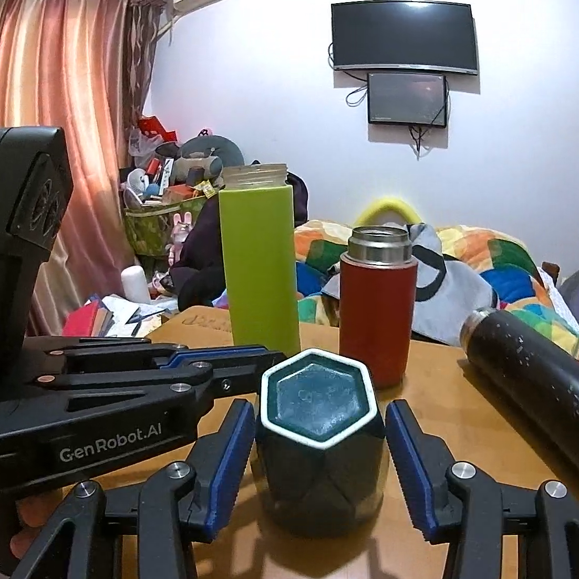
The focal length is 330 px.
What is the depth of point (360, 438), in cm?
11.1
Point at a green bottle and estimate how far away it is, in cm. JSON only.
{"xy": [255, 201], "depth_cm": 23.2}
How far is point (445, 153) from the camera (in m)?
1.41
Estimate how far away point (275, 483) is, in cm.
12.3
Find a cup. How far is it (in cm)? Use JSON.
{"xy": [319, 464], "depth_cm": 10.6}
